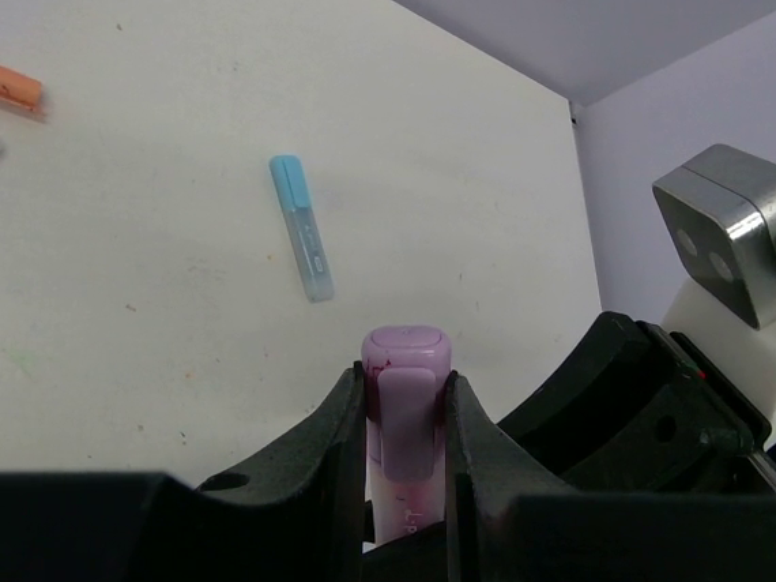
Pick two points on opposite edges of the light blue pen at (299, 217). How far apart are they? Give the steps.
Physical size ≈ 11.7 cm
Edges: (283, 155), (321, 300)
Size in the image = √((321 - 283)² + (300 - 155)²) = 150 px
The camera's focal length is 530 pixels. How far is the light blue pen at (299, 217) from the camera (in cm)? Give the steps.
Depth = focal length × physical size / size in the image = 530 × 11.7 / 150 = 41.3 cm
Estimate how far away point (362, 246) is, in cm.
47.6
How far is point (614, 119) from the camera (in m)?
0.81
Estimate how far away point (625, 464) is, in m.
0.15
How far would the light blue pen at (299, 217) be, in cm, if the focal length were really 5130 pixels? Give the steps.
Depth = focal length × physical size / size in the image = 5130 × 11.7 / 150 = 400.1 cm
